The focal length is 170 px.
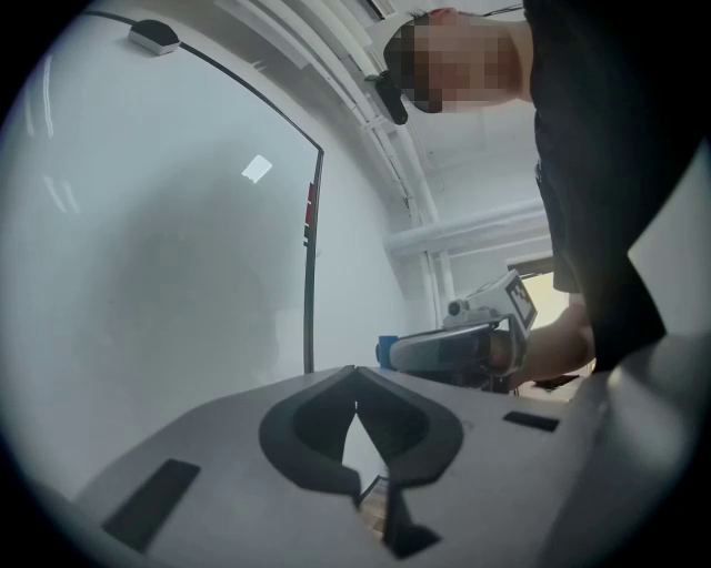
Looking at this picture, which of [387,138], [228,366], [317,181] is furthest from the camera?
[387,138]

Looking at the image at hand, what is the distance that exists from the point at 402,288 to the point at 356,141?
1.839 metres

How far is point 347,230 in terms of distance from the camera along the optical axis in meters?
1.121

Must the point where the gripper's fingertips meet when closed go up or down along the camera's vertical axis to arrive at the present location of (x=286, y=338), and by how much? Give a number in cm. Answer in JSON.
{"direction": "down", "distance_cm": 3.1}

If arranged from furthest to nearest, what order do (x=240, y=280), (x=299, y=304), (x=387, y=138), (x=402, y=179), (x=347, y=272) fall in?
1. (x=402, y=179)
2. (x=387, y=138)
3. (x=347, y=272)
4. (x=299, y=304)
5. (x=240, y=280)

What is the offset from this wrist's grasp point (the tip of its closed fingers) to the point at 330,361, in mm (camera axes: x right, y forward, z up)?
(-135, 668, -327)

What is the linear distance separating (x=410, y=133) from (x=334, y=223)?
159.0 centimetres

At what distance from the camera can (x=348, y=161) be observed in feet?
4.397

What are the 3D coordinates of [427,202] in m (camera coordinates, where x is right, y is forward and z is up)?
(0.711, 1.513, 0.824)

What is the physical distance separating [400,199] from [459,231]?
105.9 cm

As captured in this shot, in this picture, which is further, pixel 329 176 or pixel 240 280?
pixel 329 176

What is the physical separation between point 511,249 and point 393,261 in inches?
53.43

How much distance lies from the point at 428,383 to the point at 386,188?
252.9 centimetres

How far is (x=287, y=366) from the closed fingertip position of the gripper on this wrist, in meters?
0.179

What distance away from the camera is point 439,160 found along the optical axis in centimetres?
187.1

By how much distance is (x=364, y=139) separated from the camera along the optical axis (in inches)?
62.45

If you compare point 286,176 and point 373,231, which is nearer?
point 286,176

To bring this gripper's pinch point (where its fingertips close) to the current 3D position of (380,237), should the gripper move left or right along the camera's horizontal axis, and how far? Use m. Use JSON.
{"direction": "right", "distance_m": 0.231}

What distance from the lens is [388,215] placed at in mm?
1999

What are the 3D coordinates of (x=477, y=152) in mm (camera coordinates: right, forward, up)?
(1659, 1644, 1817)

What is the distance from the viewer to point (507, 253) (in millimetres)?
1453

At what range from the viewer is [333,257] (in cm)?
95.1

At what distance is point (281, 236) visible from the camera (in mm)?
263

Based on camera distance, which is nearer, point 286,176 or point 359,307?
point 286,176

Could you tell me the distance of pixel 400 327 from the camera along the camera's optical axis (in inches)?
64.84

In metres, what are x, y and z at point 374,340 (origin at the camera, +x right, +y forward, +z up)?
(0.135, 1.172, -0.405)

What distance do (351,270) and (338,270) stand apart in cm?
14.1
